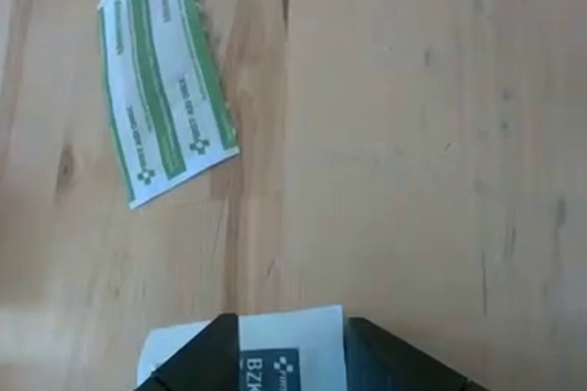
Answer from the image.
Homework: in the wrist camera image, how far above or below the gripper axis is the greenish-white strip packet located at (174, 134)? Spell it out.
Answer: Up four centimetres
How far laterally do the gripper fingers have to travel to be aligned with the greenish-white strip packet? Spell it out.
Answer: Left three centimetres
How far ahead, along the approach direction, is the greenish-white strip packet from the gripper fingers? Spell it out.
Answer: Six centimetres
